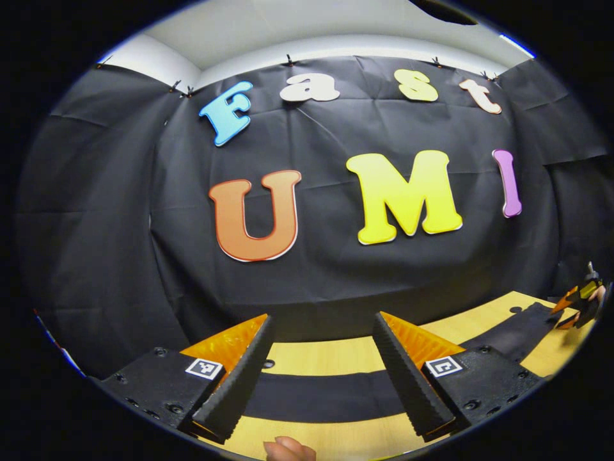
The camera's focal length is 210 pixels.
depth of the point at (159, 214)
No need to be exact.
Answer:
It's roughly 0.59 m from the lens.
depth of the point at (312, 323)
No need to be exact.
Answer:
It's roughly 0.55 m from the lens.
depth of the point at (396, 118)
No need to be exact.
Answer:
It's roughly 0.53 m from the lens.
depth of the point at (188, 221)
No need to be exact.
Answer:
It's roughly 0.60 m from the lens.
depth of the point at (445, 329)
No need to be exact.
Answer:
It's roughly 0.47 m from the lens.
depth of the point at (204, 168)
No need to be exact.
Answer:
It's roughly 0.62 m from the lens.
